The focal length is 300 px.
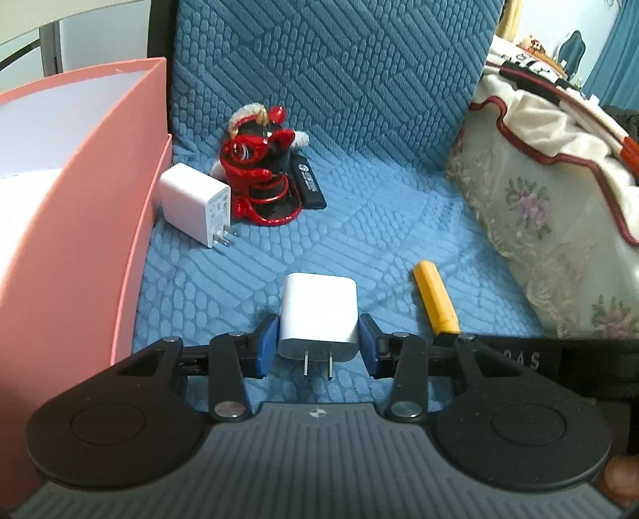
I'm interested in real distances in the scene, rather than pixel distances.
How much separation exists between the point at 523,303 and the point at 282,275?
247 mm

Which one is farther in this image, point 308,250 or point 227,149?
point 308,250

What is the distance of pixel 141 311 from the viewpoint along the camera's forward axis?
179mm

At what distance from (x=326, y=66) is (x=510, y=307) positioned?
0.310 metres

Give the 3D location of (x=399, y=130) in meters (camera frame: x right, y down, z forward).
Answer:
(0.099, -0.152, 0.342)

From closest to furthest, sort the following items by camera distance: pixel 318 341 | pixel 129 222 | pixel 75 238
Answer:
pixel 75 238
pixel 318 341
pixel 129 222

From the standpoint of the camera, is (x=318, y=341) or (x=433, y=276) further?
(x=433, y=276)

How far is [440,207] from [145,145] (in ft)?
1.033

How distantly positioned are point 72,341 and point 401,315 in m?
0.212

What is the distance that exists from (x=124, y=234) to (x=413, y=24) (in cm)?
33.4

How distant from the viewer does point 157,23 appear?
0.601 ft

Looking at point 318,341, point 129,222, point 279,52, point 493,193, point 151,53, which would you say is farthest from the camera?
point 493,193

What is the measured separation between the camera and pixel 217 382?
0.072 meters

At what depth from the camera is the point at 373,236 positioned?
0.276 m

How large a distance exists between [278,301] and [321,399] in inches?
2.93

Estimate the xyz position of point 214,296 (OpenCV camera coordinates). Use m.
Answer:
(-0.073, 0.029, 0.201)

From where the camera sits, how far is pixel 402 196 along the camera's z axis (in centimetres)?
33.4

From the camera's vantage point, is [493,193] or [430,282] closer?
[430,282]

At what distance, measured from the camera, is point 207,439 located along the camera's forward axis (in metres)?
0.050

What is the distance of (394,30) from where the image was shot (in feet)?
0.814

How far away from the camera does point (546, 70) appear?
304mm

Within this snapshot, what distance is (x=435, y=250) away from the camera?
11.17 inches

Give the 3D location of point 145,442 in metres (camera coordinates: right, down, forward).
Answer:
(-0.035, 0.038, 0.045)
